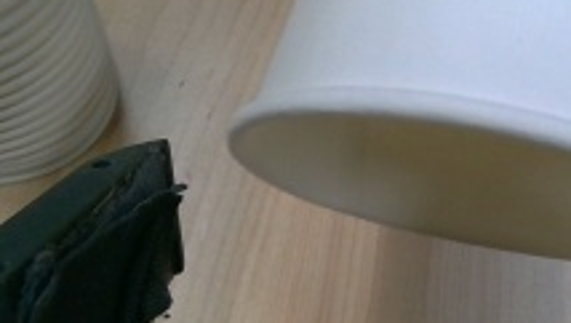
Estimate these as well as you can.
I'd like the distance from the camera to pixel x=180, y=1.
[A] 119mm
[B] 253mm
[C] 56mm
[B]
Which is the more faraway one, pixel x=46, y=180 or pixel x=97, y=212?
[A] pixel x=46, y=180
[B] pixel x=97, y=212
[A]
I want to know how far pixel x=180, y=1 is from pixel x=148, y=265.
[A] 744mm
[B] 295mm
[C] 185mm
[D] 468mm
[C]
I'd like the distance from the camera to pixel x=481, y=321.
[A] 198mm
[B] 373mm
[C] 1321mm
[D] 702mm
[A]
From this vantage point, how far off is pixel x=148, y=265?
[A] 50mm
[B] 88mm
[B]
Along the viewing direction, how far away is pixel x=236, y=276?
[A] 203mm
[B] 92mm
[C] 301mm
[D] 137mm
[A]
